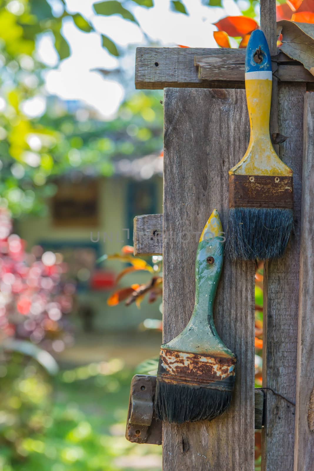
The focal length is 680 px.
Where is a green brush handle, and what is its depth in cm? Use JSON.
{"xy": [205, 295], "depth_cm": 73.3}
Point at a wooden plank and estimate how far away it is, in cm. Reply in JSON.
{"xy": [187, 70], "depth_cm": 77.1}
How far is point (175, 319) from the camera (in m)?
0.751
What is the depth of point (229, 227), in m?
0.730
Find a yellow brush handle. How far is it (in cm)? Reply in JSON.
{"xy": [260, 117], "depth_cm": 72.8}
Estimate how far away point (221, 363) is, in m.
0.718
